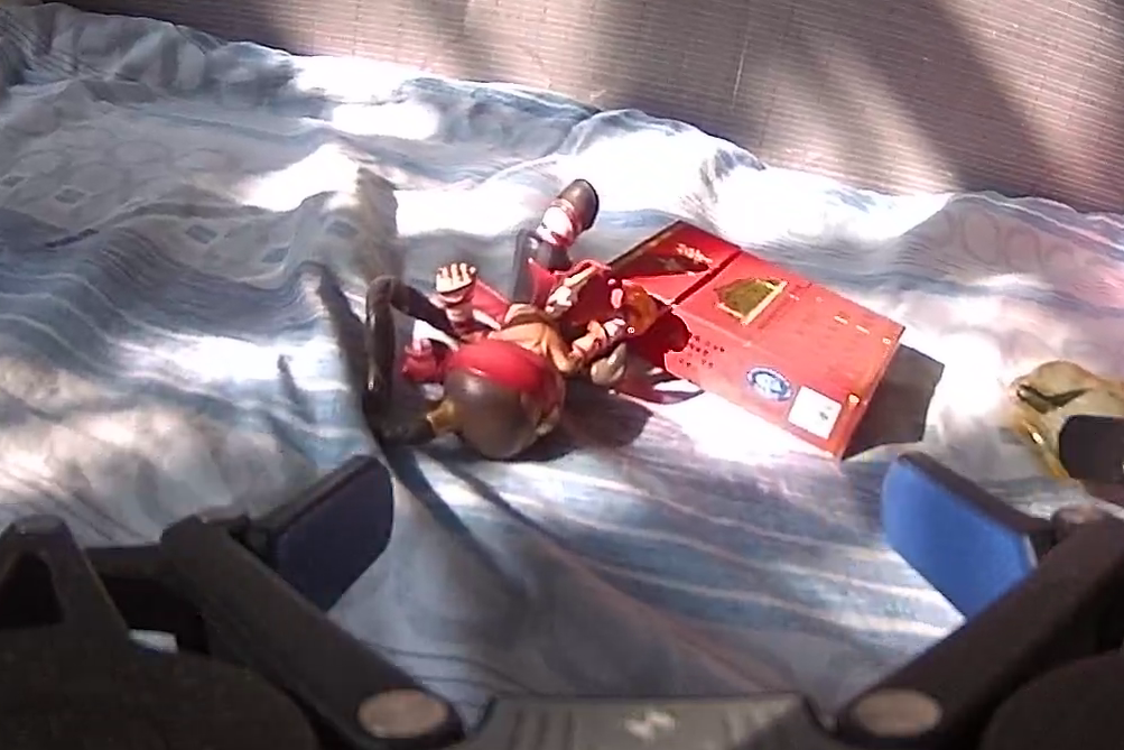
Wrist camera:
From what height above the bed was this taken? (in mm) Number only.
144
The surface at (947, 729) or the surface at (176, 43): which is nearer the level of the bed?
surface at (176, 43)
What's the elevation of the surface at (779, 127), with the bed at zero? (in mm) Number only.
19
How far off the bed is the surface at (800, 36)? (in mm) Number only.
69
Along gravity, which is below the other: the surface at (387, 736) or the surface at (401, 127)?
surface at (401, 127)
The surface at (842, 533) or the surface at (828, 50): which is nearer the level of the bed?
surface at (842, 533)
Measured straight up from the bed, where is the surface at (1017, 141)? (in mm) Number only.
44
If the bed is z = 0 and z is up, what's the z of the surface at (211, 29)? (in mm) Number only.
19
